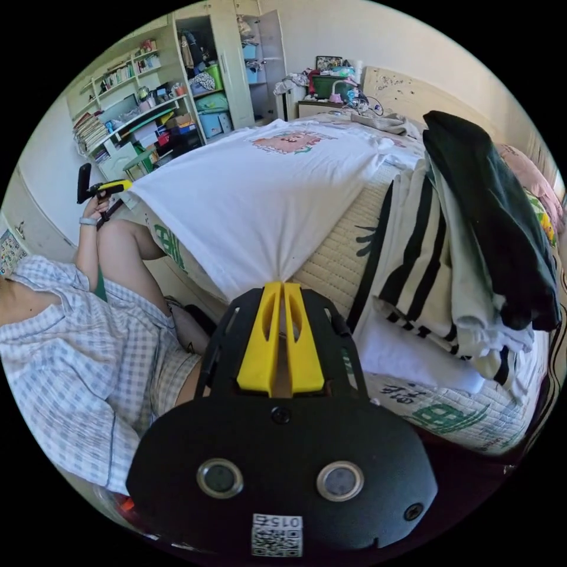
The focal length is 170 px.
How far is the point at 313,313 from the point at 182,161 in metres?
0.68

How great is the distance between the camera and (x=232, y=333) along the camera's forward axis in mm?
79

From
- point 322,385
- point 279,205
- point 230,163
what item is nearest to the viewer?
point 322,385

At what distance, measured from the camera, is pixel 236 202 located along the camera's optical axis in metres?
0.29

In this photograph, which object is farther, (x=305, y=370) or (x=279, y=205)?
(x=279, y=205)

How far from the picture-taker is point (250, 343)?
0.07 meters

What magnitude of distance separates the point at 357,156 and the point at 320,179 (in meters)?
0.21

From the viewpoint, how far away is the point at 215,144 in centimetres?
48.3

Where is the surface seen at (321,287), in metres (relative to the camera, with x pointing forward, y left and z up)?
(0.216, -0.050, -0.001)

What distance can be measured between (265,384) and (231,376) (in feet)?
0.05

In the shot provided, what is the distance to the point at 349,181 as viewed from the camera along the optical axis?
0.31m

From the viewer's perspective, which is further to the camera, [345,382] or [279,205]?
[279,205]

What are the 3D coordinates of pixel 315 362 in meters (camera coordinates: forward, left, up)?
(0.066, -0.013, -0.032)

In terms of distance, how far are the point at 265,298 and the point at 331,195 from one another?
0.28m

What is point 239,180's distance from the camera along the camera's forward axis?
0.33m

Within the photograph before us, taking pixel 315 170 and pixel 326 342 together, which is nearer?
pixel 326 342

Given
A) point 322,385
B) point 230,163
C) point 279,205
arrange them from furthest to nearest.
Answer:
point 230,163 > point 279,205 > point 322,385

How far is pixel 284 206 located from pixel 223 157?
0.36 metres

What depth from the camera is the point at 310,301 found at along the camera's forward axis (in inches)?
3.87

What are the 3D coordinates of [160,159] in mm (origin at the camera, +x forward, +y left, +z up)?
(1677, 1921, 1992)

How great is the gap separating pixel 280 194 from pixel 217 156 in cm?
36.0

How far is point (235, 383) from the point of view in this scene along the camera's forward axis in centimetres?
5.9

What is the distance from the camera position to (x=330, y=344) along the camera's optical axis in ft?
0.24
